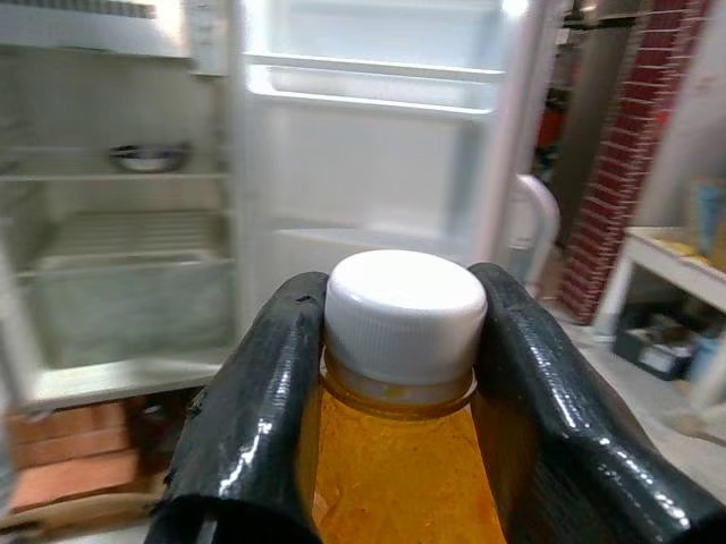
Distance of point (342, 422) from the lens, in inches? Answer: 3.3 inches
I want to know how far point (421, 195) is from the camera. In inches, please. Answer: 27.7 inches
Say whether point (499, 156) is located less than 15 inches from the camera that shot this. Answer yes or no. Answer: No
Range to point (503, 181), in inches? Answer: 24.5 inches
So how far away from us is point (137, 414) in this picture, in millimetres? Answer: 987 millimetres
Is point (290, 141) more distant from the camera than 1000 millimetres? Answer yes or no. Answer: No
